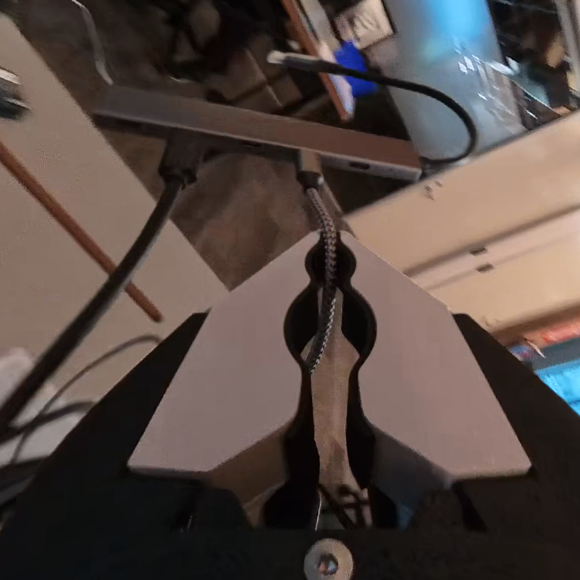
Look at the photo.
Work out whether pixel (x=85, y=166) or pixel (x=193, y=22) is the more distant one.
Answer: pixel (x=193, y=22)
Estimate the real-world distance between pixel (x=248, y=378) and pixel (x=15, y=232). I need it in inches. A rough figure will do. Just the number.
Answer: 19
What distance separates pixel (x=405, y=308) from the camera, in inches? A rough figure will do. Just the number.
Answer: 4
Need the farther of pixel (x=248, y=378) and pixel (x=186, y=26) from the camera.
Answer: pixel (x=186, y=26)
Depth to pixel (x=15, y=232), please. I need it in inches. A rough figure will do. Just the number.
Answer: 19
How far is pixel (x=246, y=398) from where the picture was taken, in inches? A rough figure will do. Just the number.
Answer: 3
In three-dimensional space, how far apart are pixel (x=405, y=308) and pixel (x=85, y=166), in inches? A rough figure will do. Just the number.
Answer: 24
